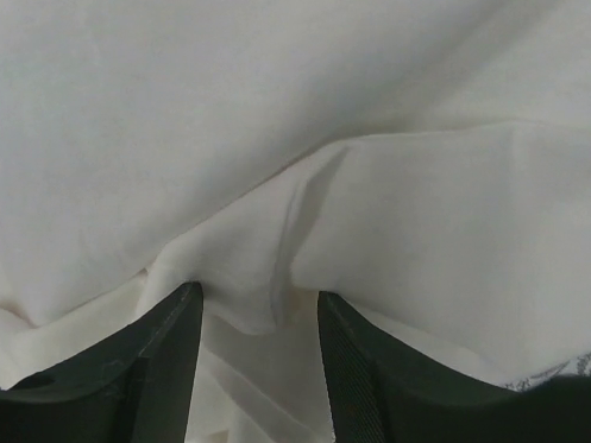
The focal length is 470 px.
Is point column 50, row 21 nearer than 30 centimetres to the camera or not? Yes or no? Yes.
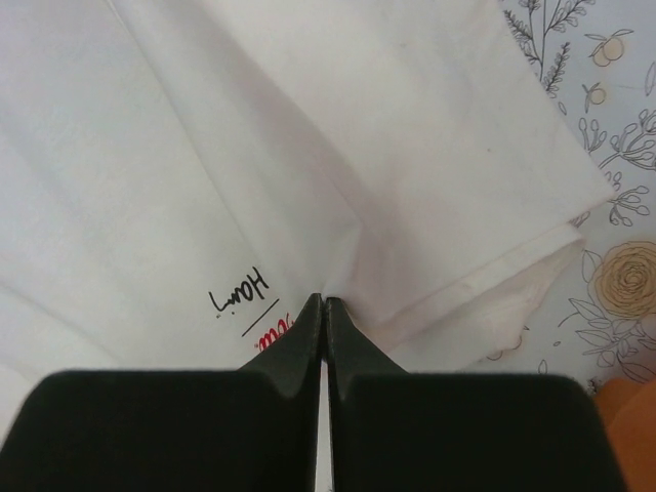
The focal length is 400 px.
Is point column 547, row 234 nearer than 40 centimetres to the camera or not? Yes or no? Yes.
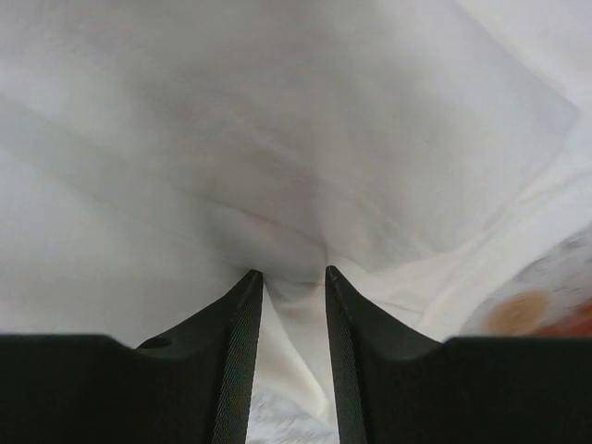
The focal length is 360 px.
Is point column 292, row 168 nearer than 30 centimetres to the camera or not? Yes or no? Yes.
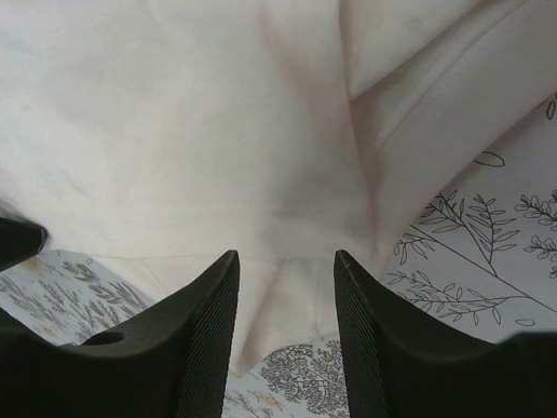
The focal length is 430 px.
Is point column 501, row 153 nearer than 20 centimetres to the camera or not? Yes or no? Yes.
